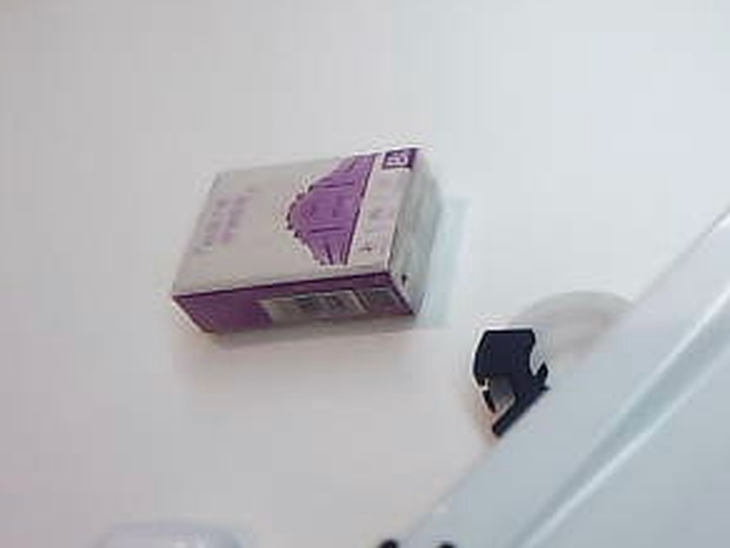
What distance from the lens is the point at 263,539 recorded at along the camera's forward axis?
0.328 metres

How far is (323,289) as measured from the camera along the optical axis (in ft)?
1.155

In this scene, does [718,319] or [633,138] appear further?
[633,138]

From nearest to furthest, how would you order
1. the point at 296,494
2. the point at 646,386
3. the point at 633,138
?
the point at 646,386 < the point at 296,494 < the point at 633,138

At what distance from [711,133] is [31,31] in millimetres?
355

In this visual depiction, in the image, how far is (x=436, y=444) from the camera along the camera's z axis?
32.6 cm

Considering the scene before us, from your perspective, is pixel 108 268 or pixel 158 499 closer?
pixel 158 499

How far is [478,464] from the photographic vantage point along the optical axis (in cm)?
30.1

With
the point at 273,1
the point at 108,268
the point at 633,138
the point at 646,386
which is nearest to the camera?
the point at 646,386

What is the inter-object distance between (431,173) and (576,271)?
0.063m

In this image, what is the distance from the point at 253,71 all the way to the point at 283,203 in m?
0.127

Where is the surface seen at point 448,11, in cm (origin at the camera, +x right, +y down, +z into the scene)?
(3.3, -10.8, 45.9)

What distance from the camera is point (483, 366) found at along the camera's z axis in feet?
1.036

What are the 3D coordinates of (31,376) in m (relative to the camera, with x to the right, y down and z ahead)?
(-0.110, 0.033, 0.407)

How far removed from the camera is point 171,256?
42.1 cm

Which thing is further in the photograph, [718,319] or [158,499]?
[158,499]

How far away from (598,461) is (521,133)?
0.473 feet

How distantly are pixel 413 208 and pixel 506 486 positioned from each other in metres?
0.103

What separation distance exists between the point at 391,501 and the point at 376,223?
8.3 cm

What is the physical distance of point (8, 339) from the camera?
1.394 ft

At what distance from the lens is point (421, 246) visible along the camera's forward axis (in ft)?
1.201

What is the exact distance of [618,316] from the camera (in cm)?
31.4

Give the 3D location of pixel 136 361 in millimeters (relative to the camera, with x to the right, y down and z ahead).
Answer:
(-74, 28, 393)
